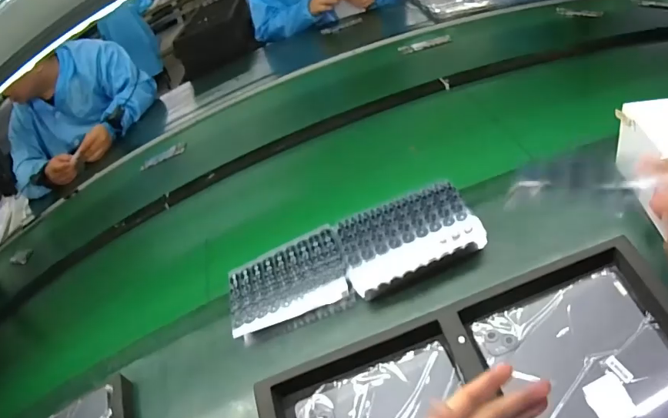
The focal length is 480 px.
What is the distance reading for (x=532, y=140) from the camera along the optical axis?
66.9 centimetres

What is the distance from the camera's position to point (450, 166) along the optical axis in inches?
26.96

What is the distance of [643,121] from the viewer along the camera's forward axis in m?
0.468

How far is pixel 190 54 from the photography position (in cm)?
150.3

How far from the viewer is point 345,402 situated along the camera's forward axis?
0.433 meters

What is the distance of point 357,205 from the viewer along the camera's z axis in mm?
701

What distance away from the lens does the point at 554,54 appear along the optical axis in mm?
835

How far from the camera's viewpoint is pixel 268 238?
716mm
